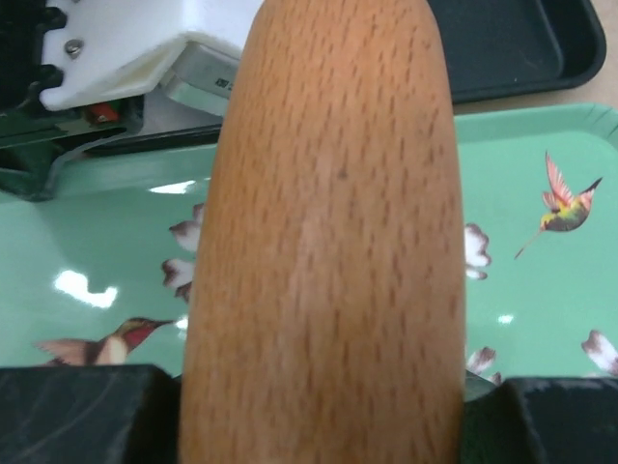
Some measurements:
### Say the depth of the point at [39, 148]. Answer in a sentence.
Looking through the camera, the point at [39, 148] is about 17.9 centimeters away.

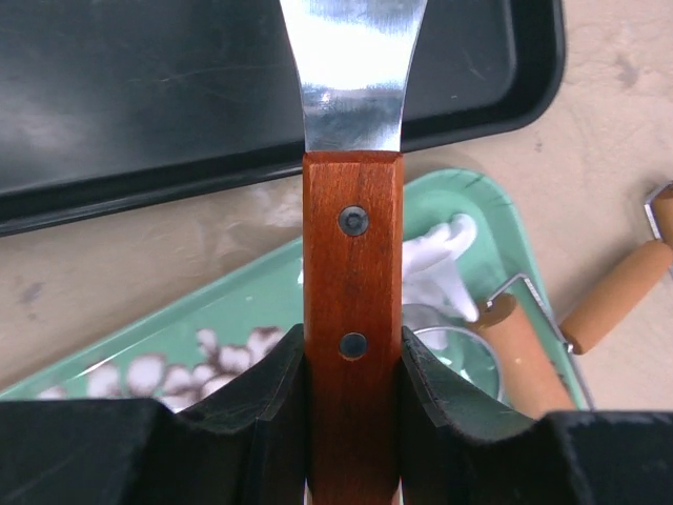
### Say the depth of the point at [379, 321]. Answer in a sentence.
Looking through the camera, the point at [379, 321] is about 10.4 centimeters away.

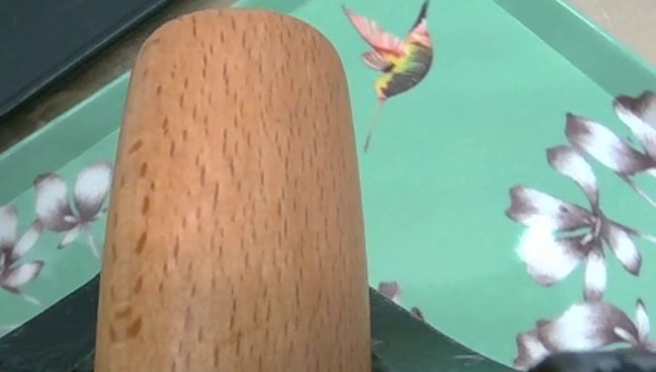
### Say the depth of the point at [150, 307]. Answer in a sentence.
Looking through the camera, the point at [150, 307] is about 7.4 centimeters away.

